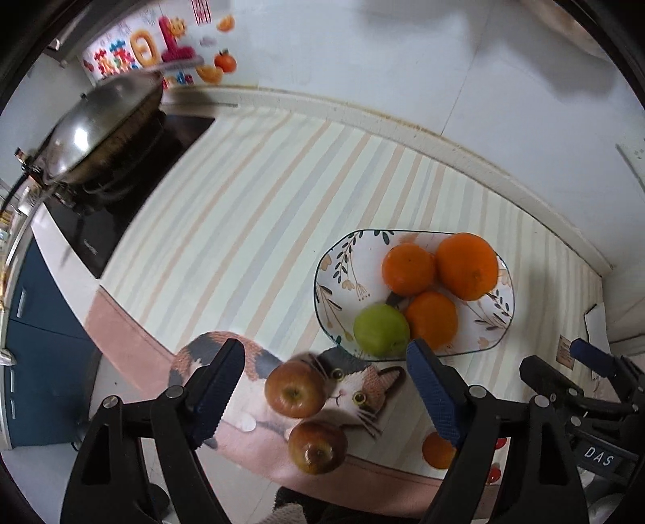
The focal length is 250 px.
**Question:** Which way should the larger orange at [467, 260] be pushed to move it toward the nearest side edge of the photo, right or left?
**Answer:** right

**Question:** In a photo editor, should I drag the larger orange at [467, 260] right or left to bring it horizontally closer to the dark red apple at [317, 444]?
**Answer:** left

